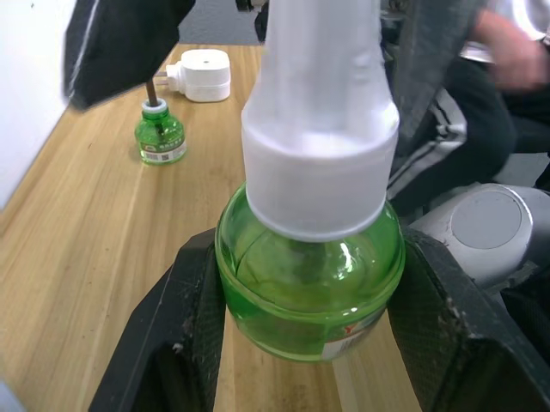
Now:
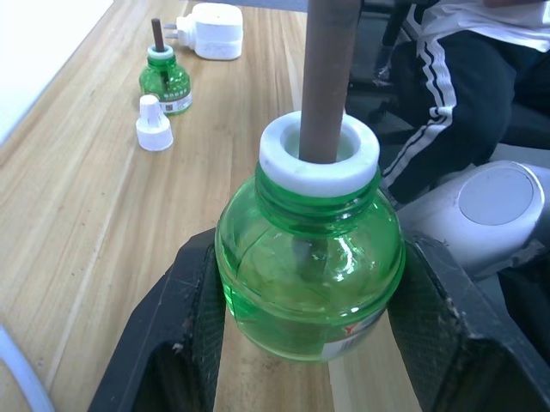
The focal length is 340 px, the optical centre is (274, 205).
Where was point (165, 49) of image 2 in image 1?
[158, 103]
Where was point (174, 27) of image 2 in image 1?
[164, 75]
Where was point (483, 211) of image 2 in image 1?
[476, 235]
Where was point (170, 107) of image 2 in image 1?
[166, 157]
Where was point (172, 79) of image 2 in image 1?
[167, 130]
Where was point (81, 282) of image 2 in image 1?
[92, 344]
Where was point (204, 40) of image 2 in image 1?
[194, 85]
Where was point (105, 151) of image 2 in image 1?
[106, 205]
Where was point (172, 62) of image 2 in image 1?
[166, 114]
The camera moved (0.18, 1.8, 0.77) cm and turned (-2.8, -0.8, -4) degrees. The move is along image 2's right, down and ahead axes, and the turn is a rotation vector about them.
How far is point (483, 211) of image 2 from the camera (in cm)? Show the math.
Match in image 1: (476, 235)
Lens distortion: small
Without the rotation = (476, 235) rotated by (2.8, 0.8, 4) degrees = (480, 233)
Shift in y = 233 - 211 = 22 px
Pixels from centre = 233 - 205 = 28 px
Depth = (focal length * move down - pixels from centre * move ahead) / shift = (340 * 1.8 - 28 * 0.77) / 22 = (612 - 21.56) / 22 = 590.44 / 22 = 26.8 cm
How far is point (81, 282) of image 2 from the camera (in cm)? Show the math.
Match in image 1: (92, 344)
Lens distortion: small
Without the rotation = (92, 344) rotated by (2.8, 0.8, 4) degrees = (93, 312)
Shift in y = 312 - 282 = 30 px
Pixels from centre = 312 - 205 = 107 px
Depth = (focal length * move down - pixels from centre * move ahead) / shift = (340 * 1.8 - 107 * 0.77) / 30 = (612 - 82.39) / 30 = 529.61 / 30 = 17.7 cm
